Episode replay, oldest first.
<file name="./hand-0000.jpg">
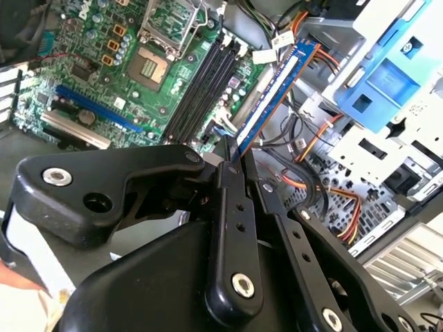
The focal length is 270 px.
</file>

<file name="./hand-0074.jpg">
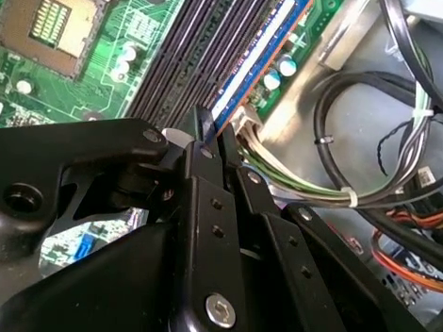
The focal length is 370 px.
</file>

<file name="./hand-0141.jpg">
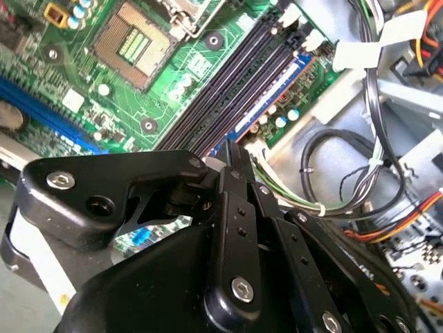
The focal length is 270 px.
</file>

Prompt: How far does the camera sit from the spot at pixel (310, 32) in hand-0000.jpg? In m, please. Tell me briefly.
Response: Looks like 0.300 meters.

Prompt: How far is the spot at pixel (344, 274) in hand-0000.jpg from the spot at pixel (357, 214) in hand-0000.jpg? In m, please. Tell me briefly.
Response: About 0.209 meters.

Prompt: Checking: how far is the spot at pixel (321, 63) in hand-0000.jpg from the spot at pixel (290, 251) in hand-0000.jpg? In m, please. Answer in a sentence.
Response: It comes to 0.303 meters.

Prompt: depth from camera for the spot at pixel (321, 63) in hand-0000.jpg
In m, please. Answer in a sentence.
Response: It's roughly 0.327 meters from the lens.

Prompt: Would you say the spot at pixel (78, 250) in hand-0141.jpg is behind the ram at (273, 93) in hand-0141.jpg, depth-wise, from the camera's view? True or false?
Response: false

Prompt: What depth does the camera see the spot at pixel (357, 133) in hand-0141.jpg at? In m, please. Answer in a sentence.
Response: The camera is 0.219 meters from the spot at pixel (357, 133) in hand-0141.jpg.

